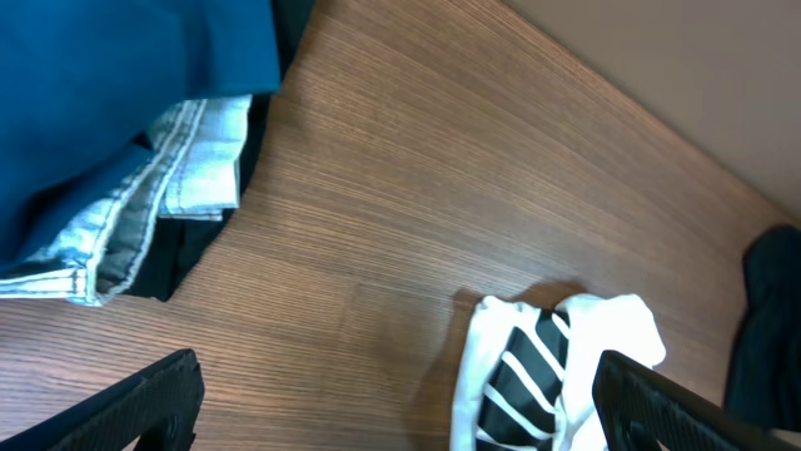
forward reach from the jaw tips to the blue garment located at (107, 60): 8.3 cm
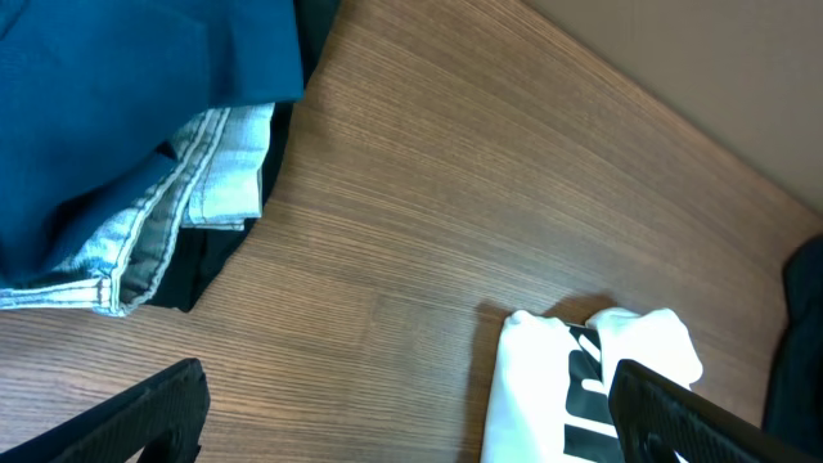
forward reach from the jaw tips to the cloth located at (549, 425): 14.7 cm
